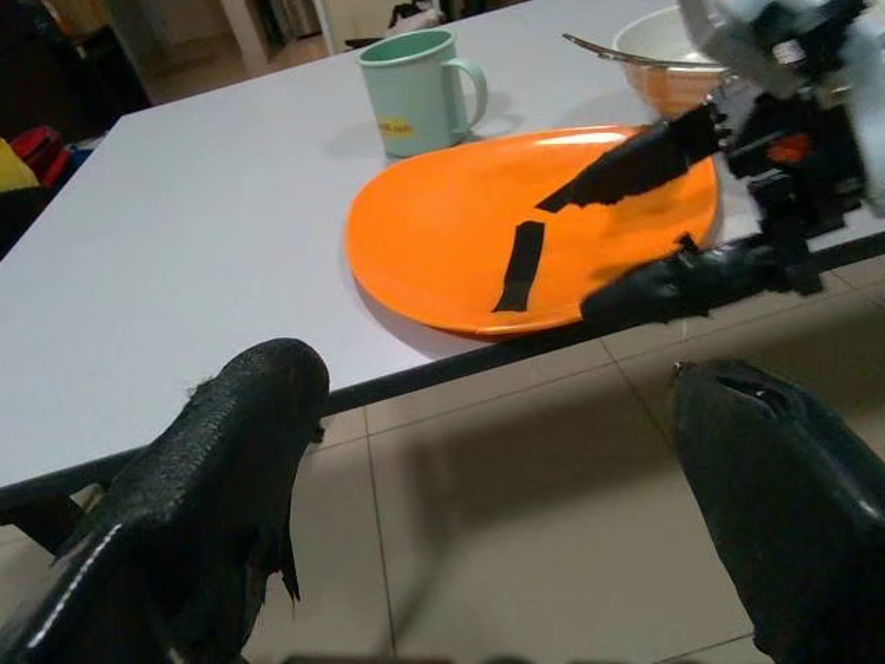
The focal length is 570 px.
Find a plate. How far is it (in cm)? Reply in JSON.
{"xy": [434, 222], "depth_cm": 37.8}
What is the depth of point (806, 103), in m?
0.175
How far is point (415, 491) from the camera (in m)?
0.994
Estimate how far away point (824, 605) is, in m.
0.064
